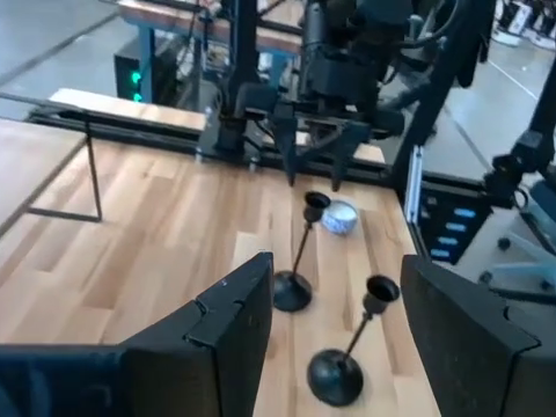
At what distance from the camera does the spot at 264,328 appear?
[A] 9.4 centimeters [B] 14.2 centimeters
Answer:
[A]
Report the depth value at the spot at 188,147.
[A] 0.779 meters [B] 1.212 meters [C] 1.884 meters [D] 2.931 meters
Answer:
[A]
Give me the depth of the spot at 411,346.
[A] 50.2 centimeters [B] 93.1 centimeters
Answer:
[A]
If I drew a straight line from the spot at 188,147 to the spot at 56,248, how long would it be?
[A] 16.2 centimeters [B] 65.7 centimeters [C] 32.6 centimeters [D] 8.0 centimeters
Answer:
[C]
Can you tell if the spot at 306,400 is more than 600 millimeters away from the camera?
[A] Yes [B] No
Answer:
[B]
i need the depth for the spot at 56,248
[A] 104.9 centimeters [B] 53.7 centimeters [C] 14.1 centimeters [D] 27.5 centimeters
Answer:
[B]
